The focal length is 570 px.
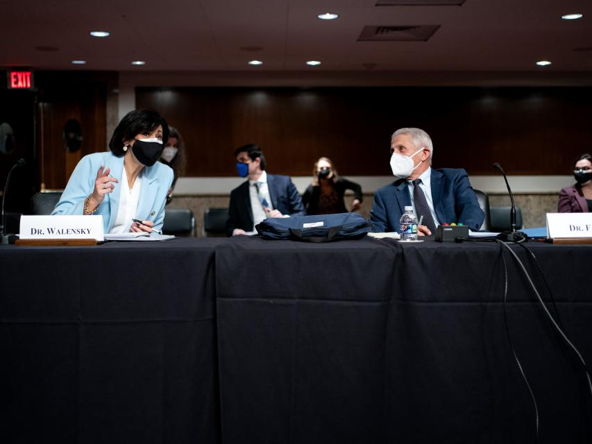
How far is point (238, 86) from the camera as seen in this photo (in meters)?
8.29

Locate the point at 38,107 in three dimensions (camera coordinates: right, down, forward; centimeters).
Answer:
(-361, -160, 802)

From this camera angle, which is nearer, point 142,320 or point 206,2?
point 142,320

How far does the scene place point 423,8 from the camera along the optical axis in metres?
5.18

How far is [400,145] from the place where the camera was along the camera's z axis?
3.07 metres

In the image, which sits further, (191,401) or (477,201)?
(477,201)

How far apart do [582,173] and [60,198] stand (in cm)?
461

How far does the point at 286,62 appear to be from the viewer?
7.39 m

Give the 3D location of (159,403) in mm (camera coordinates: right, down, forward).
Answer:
(-417, 556, 1757)

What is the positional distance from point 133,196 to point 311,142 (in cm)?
581

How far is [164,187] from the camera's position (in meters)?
2.82

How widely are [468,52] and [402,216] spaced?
535 centimetres

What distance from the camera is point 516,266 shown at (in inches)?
71.0

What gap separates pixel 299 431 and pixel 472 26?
5.08 m

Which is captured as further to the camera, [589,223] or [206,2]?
[206,2]

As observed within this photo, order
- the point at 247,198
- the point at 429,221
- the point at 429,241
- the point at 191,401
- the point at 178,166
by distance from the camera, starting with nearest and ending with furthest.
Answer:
the point at 191,401, the point at 429,241, the point at 429,221, the point at 178,166, the point at 247,198

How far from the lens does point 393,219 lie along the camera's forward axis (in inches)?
119

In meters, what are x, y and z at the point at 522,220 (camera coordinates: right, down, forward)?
(2.95, -0.02, 7.54)

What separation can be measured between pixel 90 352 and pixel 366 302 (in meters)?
0.87

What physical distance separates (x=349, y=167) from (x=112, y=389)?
6.86 meters

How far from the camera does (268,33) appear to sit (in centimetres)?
595

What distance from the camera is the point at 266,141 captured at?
8.35m

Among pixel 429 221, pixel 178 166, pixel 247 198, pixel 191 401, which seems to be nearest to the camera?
pixel 191 401
